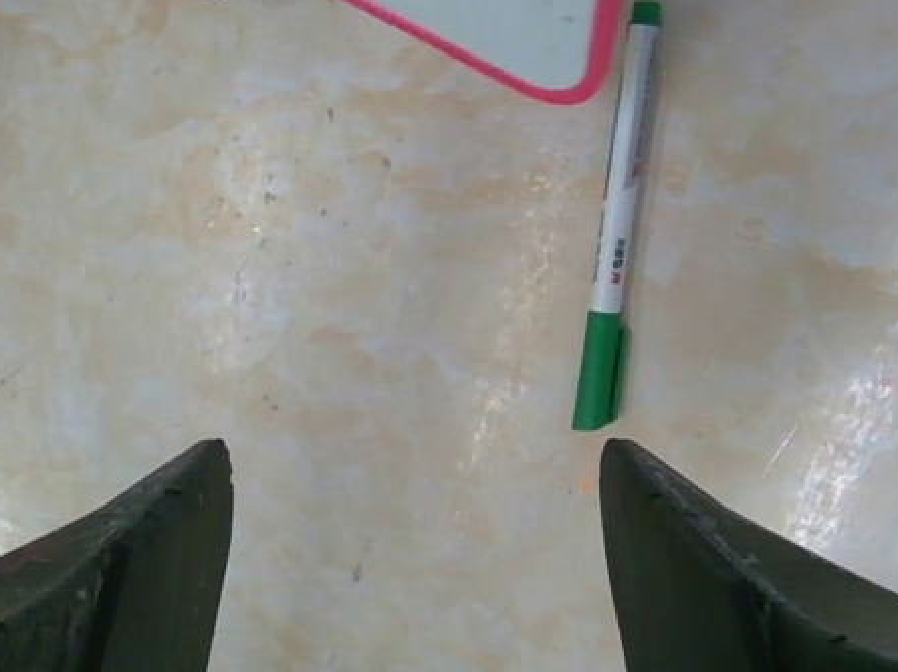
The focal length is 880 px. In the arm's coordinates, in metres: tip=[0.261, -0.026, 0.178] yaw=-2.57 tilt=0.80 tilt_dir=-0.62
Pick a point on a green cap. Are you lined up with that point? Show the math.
Green cap: at (602, 333)
Spot straight below the gripper: (590, 340)
Gap right in the image ≈ 0.004 m
Gap up in the image ≈ 0.002 m
Image right, in the arm's axes = (cos(yaw), sin(yaw)) = (cos(-2.57), sin(-2.57)) = (-0.841, -0.541)
Image up, in the arm's axes = (-sin(yaw), cos(yaw)) = (0.541, -0.841)
Move = gap right × image right + gap up × image up = 0.004 × (-0.841, -0.541) + 0.002 × (0.541, -0.841) = (-0.002, -0.004) m
Target = tip + move = (0.261, -0.026) + (-0.002, -0.004) = (0.259, -0.030) m
Distance to move = √((-0.002)² + (-0.004)²) = 0.004 m
Lined up (within 0.02 m)? 0.004 < 0.02, so yes
